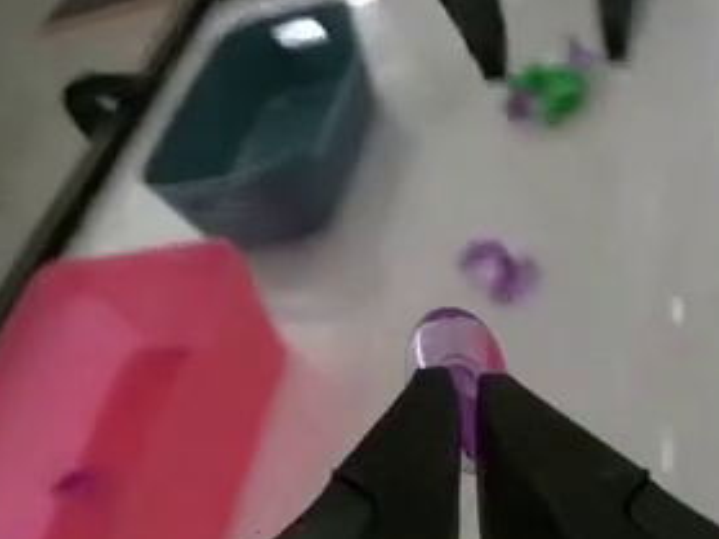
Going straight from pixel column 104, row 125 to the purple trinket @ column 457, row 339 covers 56.0 cm.
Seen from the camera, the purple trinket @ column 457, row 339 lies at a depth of 12.0 cm.
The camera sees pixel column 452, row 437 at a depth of 8.5 cm.
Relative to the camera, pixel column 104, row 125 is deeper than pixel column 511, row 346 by 27.0 cm.
